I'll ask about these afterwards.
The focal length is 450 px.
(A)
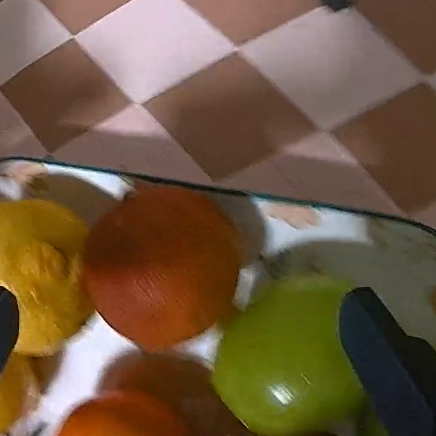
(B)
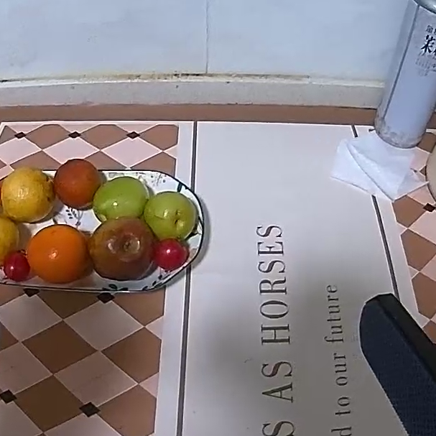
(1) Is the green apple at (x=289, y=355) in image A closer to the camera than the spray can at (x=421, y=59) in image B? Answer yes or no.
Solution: Yes
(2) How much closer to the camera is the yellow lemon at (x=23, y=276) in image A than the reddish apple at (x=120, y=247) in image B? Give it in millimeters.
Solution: 260
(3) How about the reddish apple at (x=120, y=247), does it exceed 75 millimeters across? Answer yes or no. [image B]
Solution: No
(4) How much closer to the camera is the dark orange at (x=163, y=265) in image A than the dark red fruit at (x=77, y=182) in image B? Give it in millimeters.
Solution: 336
